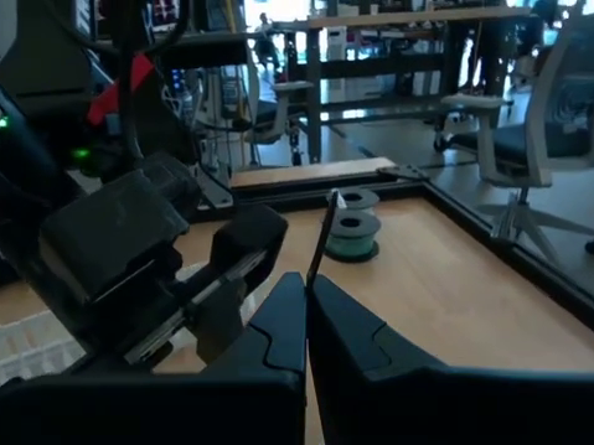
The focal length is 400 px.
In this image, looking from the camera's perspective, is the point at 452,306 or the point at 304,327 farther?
the point at 452,306

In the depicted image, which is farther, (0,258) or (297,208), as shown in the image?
(297,208)

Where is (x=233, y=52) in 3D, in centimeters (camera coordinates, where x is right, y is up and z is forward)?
(-14.5, 38.5, 89.3)

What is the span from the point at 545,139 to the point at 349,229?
146.2 centimetres

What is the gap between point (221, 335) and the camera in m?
0.211

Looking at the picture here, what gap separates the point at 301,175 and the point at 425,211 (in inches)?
9.20

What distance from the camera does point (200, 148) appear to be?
1.734ft

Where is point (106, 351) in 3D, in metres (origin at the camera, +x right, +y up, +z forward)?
(-0.091, -0.061, 0.181)

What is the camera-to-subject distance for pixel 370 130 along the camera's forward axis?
3.632m

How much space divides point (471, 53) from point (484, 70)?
6.22 inches

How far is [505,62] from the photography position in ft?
9.304

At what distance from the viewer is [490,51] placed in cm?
283.0

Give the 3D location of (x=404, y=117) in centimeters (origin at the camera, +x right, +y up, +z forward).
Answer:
(81.2, 80.1, 310.5)

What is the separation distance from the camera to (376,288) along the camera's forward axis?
1.380 ft

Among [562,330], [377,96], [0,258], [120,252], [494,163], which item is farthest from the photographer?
[377,96]

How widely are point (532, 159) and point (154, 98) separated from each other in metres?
1.557

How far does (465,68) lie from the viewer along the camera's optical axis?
9.381 feet

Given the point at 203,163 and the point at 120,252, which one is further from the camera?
the point at 203,163

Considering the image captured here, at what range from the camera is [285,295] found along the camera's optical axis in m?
0.089

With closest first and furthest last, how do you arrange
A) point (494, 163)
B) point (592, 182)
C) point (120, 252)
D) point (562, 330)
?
point (120, 252), point (562, 330), point (494, 163), point (592, 182)

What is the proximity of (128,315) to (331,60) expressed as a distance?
2.770m

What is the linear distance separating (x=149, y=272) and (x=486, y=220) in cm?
43.8

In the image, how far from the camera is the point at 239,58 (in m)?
0.906
